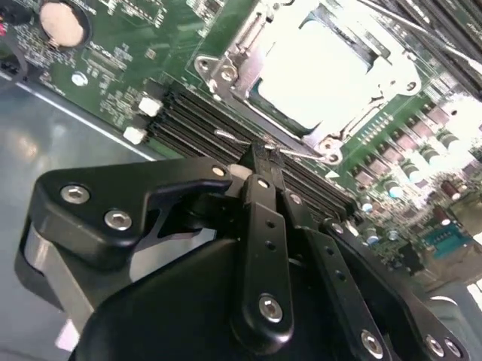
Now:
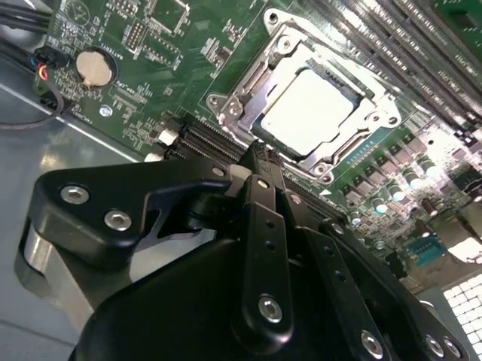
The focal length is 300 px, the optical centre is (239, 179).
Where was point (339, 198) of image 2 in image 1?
[347, 181]
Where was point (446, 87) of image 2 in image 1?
[478, 43]
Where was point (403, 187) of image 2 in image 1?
[421, 167]
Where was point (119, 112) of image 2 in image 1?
[95, 80]
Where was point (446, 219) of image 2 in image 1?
[469, 204]
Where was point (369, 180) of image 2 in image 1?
[382, 159]
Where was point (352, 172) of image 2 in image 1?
[362, 150]
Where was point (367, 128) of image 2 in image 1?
[382, 97]
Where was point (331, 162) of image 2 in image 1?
[340, 137]
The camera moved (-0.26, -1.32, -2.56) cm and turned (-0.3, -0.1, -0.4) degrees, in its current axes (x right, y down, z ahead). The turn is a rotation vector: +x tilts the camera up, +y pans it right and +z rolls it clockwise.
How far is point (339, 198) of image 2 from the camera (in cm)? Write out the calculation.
Same point in image 1: (347, 181)
Lens distortion: small
Without the rotation = (347, 181) rotated by (0.3, 0.1, 0.4) degrees = (348, 180)
Parallax in y = 180 - 198 = -18 px
Pixels from centre = 180 - 179 = 1 px
Depth = (focal length * move down - pixels from centre * move ahead) / parallax = (300 * (-1.32) - 1 * (-2.56)) / (-18) = (-396 - (-2.56)) / (-18) = -393.44 / (-18) = 21.9 cm
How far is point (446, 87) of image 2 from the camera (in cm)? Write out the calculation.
Same point in image 1: (478, 43)
Lens distortion: small
Without the rotation = (478, 43) rotated by (0.3, 0.1, 0.4) degrees = (480, 43)
Parallax in y = 43 - 87 = -44 px
Pixels from centre = 43 - 179 = -136 px
Depth = (focal length * move down - pixels from centre * move ahead) / parallax = (300 * (-1.32) - (-136) * (-2.56)) / (-44) = (-396 - 348.16) / (-44) = -744.16 / (-44) = 16.9 cm
